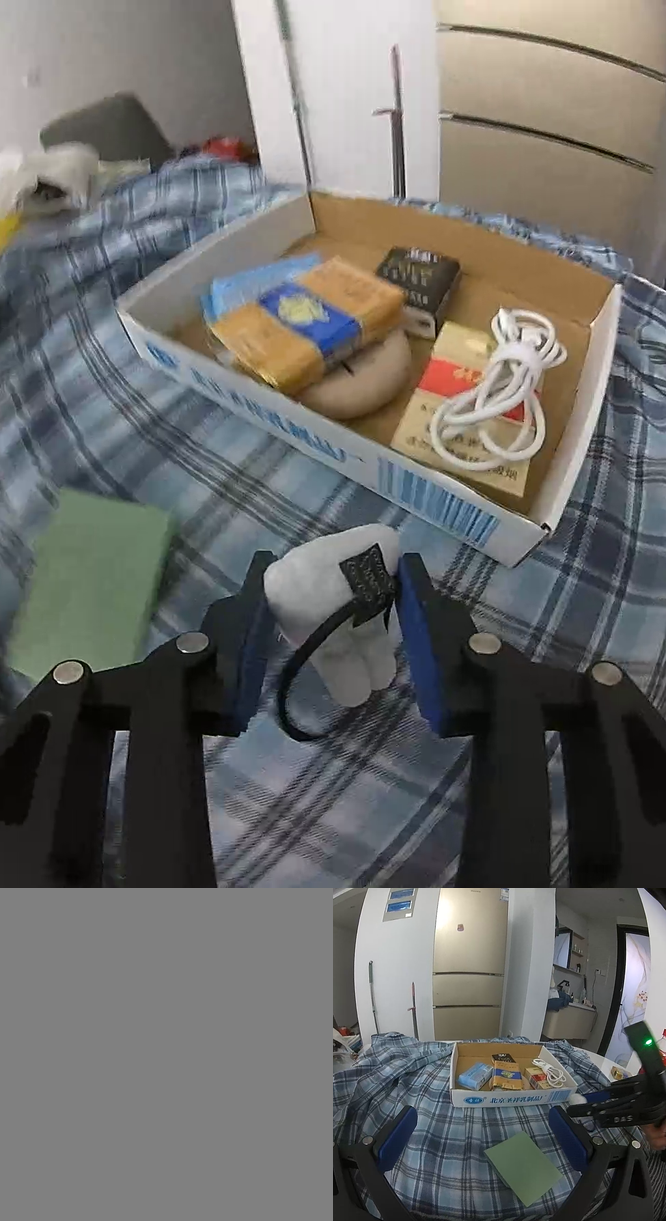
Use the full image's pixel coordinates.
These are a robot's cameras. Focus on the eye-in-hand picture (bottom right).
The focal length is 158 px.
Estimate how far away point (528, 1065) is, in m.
0.398
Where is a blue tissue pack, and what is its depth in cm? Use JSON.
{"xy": [474, 1076], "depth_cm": 29.8}
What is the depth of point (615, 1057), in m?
1.490
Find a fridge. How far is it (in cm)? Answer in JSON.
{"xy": [469, 965], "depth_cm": 96.0}
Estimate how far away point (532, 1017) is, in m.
1.381
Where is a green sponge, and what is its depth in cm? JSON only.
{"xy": [523, 1168], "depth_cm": 16.0}
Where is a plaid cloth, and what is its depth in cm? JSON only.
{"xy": [381, 1082], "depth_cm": 25.7}
